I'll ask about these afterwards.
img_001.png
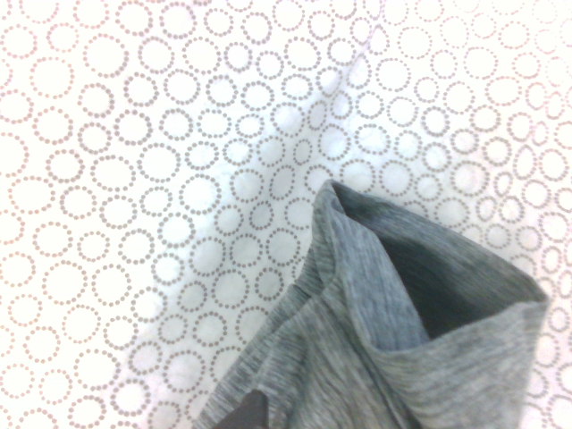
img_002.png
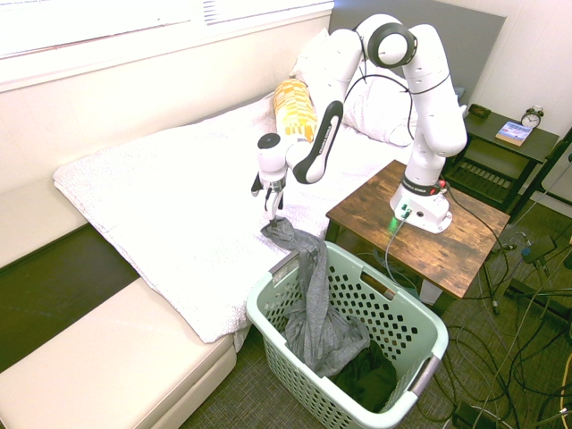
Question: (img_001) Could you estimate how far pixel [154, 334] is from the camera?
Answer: 214 mm

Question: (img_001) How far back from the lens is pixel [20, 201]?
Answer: 209 mm

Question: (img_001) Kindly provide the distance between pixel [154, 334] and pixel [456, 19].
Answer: 183 mm

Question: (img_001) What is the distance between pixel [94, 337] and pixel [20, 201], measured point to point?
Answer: 59 mm

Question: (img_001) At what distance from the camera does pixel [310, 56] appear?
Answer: 227 mm

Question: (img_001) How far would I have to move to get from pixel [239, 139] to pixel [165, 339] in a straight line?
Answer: 85 mm

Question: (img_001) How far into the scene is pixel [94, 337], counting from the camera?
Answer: 211 mm

